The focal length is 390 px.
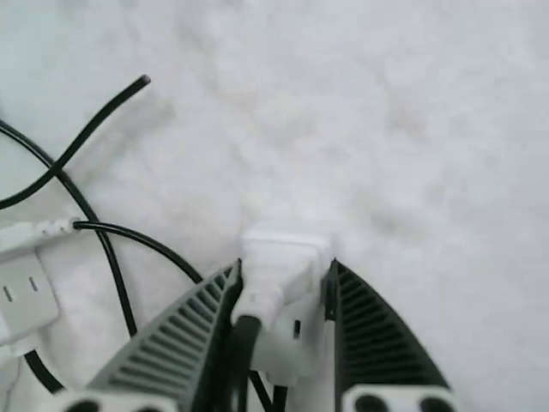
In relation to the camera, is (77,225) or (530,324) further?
(77,225)

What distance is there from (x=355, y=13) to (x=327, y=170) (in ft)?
0.170

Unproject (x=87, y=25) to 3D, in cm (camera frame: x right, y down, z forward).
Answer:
(-7.7, -7.5, 15.9)

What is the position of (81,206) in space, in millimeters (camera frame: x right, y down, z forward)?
(-87, -1, 175)

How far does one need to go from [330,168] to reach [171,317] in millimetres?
74

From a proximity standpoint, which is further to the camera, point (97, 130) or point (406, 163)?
point (97, 130)

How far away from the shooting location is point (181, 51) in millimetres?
149

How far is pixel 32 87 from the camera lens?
0.172 meters

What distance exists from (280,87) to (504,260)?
0.310 ft

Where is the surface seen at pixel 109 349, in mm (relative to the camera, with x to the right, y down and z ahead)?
(-82, 70, 194)

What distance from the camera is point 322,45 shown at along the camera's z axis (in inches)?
5.14

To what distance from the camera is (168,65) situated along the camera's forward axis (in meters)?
0.152

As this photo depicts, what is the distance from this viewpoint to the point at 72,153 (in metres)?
0.171

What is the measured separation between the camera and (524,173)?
0.119 meters

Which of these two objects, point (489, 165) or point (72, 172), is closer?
point (489, 165)

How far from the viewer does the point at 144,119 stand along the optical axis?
0.161m

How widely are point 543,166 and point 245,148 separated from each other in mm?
98

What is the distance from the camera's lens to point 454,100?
121 millimetres

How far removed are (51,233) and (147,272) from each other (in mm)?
48

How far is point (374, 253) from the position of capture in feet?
0.457

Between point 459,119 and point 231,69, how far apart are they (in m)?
0.080
